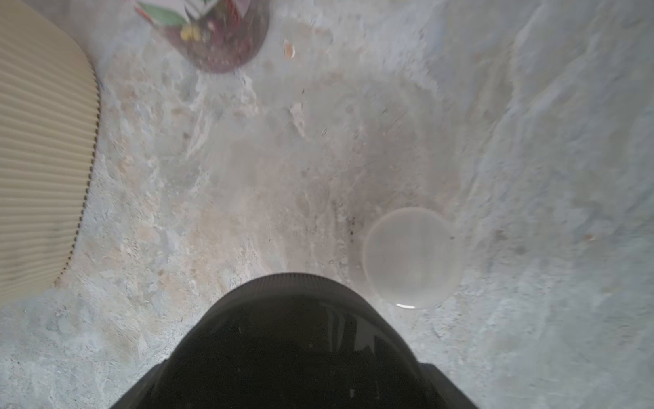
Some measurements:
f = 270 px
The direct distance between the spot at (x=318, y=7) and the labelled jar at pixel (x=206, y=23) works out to 0.08 metres.
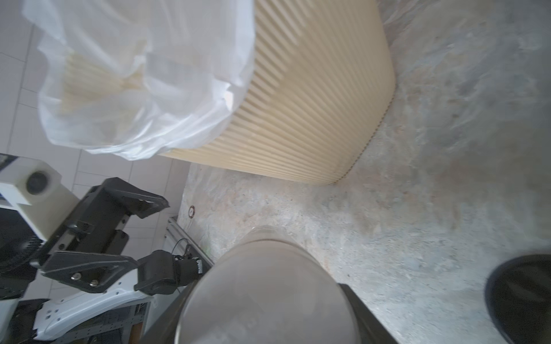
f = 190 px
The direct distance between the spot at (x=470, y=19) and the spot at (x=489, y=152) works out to 0.15 metres.
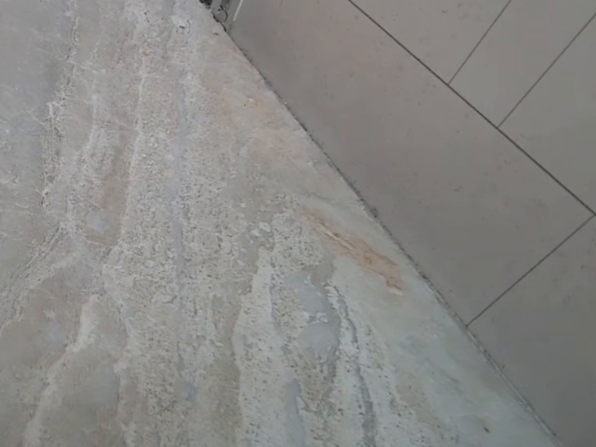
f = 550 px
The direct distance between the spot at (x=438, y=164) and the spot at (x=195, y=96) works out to 0.14 metres.
